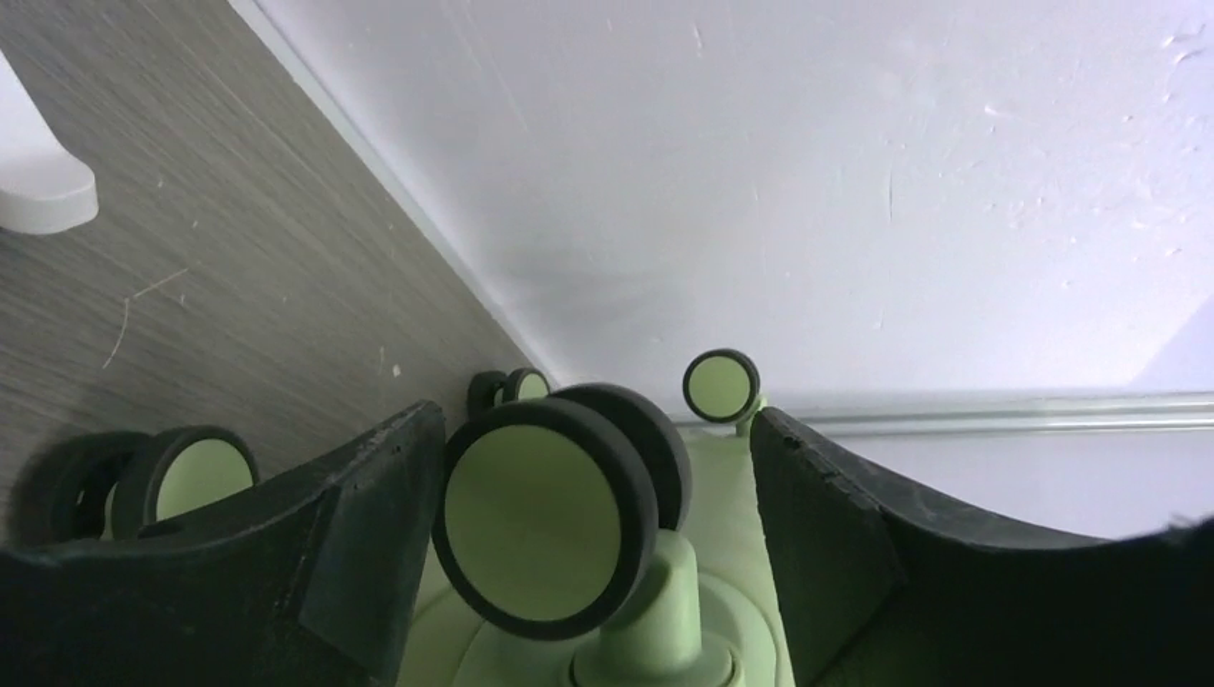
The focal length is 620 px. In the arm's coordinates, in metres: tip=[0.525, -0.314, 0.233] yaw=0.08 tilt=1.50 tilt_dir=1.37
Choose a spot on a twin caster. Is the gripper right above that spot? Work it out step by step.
Twin caster: pixel (567, 557)
Going straight down, the gripper lands at: (596, 421)
Error right in the picture ≈ -0.007 m
Error up in the picture ≈ -0.032 m
Picture right, in the arm's axes = (cos(yaw), sin(yaw)) = (cos(0.08), sin(0.08)) = (0.997, 0.080)
Picture up, in the arm's axes = (-sin(yaw), cos(yaw)) = (-0.080, 0.997)
Move = error right × picture right + error up × picture up = -0.007 × (0.997, 0.080) + (-0.032) × (-0.080, 0.997) = (-0.004, -0.032) m
New position = tip + move = (0.525, -0.314) + (-0.004, -0.032) = (0.521, -0.346) m
Distance to move = √((-0.004)² + (-0.032)²) = 0.032 m
Lined up (within 0.02 m)? 0.032 ≥ 0.02, so no
